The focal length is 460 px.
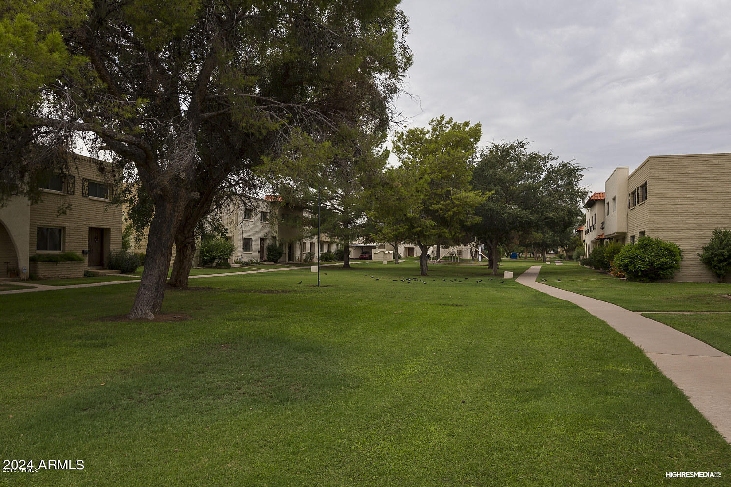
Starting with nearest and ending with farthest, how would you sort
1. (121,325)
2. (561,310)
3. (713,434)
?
(713,434)
(121,325)
(561,310)

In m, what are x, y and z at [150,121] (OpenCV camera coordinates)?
(-5.06, -2.88, 10.73)

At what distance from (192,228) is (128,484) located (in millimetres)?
13540

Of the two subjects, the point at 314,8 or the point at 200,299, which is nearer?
the point at 314,8

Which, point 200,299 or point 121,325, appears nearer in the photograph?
point 121,325

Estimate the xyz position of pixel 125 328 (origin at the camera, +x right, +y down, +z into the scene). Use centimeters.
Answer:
(-473, 168, 902)

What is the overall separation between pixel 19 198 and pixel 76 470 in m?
20.2

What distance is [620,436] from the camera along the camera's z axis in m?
4.07

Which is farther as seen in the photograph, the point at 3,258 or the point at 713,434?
the point at 3,258

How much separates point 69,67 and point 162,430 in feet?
20.4

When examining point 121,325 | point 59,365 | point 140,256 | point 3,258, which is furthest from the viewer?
point 140,256

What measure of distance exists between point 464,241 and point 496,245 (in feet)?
25.3

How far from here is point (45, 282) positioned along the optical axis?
61.3 feet

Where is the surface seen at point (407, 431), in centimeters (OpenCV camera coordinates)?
(38, 171, 414)

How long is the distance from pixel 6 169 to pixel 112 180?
31.9ft

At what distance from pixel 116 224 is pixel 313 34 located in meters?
19.3

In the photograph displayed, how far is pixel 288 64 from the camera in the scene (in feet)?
37.3

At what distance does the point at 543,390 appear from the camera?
17.5 ft

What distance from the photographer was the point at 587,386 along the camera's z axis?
5.52 meters

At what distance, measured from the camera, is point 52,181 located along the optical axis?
68.0 feet

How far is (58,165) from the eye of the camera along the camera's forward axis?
1058cm

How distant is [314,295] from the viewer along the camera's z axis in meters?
16.1

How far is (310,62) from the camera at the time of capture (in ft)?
36.6
